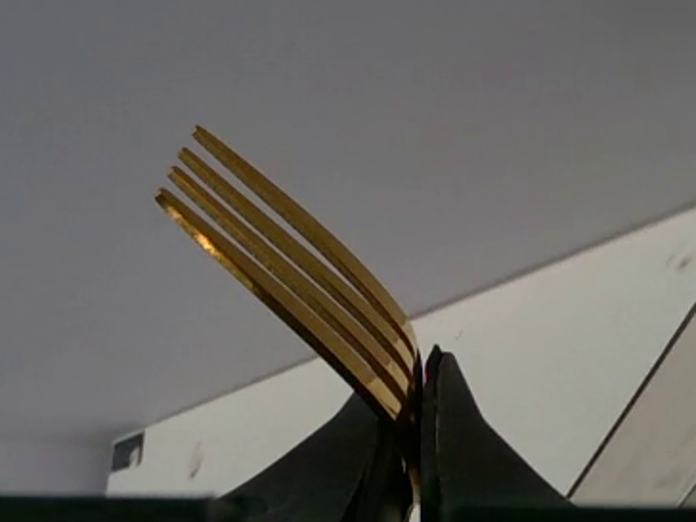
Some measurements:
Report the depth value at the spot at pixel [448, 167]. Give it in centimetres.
27.6 cm
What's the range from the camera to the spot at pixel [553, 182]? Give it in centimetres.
27.8 cm
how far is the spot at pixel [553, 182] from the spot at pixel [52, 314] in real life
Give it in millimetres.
320 mm
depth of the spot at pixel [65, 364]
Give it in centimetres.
58.0 cm
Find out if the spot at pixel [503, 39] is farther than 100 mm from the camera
yes
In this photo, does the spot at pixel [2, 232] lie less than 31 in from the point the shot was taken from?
yes
